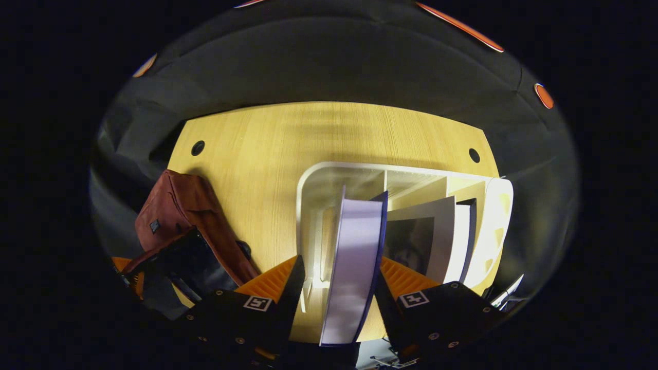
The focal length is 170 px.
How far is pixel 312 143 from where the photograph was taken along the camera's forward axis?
14.27 inches

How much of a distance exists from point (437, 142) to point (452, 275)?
0.432 meters

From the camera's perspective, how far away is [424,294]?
0.063 m

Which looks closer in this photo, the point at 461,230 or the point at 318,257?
the point at 461,230

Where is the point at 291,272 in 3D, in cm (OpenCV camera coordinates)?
(-3.1, 7.6, 11.4)

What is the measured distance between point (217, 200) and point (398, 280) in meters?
0.396

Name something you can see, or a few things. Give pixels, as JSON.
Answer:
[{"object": "schoolbag", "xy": [180, 205]}, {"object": "bookshelf", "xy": [313, 180]}]

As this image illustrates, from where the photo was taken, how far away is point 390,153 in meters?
0.367

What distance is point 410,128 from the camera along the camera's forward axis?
1.269 feet

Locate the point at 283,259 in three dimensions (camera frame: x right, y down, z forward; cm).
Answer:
(-9.6, 16.6, 30.3)

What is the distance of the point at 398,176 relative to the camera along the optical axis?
0.540 ft

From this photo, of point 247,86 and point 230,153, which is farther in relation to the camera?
point 230,153

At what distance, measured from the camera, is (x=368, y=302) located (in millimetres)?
100

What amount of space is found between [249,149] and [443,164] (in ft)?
1.666

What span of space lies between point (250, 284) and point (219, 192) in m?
0.326

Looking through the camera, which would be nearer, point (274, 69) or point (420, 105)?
point (274, 69)

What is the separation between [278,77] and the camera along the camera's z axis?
248 millimetres

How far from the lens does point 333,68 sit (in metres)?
0.220
